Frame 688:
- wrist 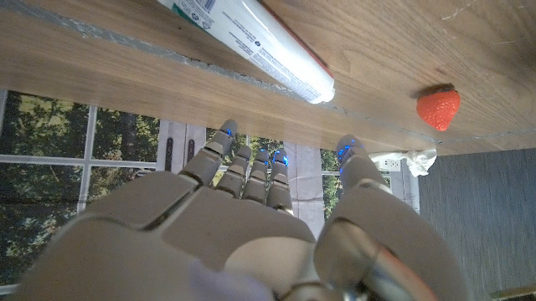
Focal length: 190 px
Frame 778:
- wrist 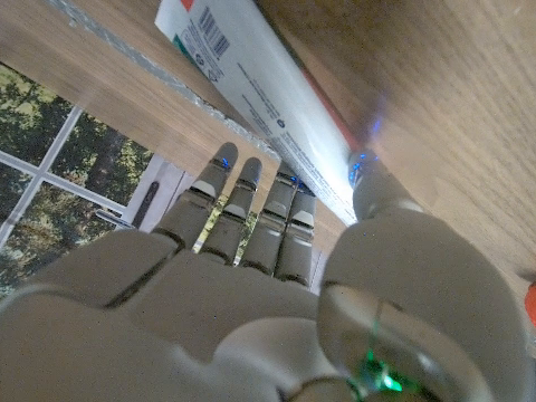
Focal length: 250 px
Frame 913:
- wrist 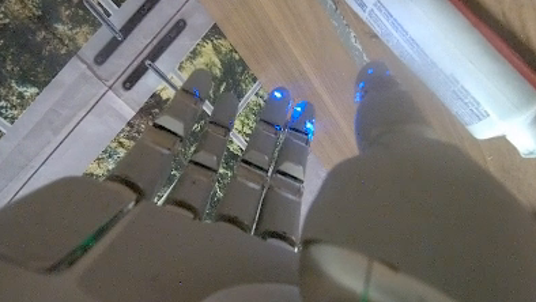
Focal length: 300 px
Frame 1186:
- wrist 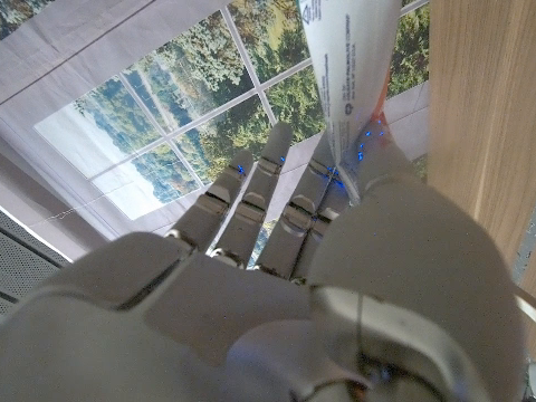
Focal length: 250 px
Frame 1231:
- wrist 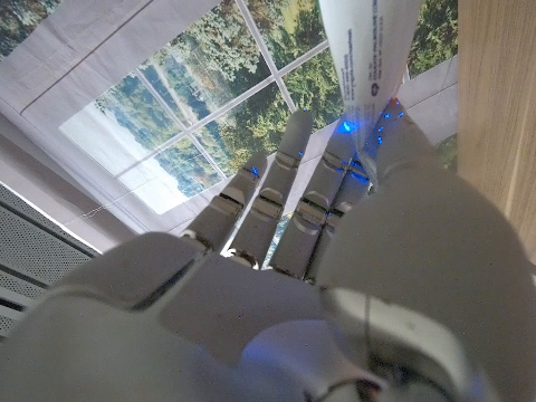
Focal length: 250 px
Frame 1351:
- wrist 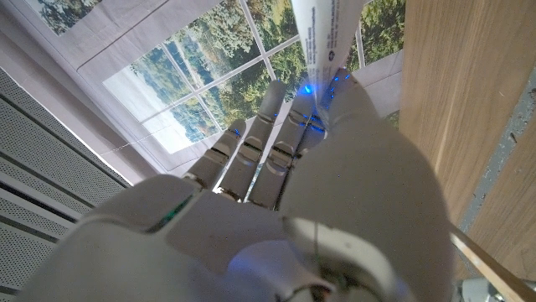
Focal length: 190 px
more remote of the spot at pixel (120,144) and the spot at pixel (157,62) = spot at pixel (120,144)
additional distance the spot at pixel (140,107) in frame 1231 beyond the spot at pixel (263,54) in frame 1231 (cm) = 7
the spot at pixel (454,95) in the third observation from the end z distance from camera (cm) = 37
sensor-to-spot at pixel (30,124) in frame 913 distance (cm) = 38
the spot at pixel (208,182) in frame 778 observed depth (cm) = 13
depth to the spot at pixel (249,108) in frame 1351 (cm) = 50
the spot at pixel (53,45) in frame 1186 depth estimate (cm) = 41
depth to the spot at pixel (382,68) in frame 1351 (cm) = 44
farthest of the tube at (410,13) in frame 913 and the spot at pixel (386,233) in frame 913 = tube at (410,13) in frame 913
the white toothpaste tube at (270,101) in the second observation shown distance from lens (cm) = 12
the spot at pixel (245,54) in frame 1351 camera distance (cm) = 42
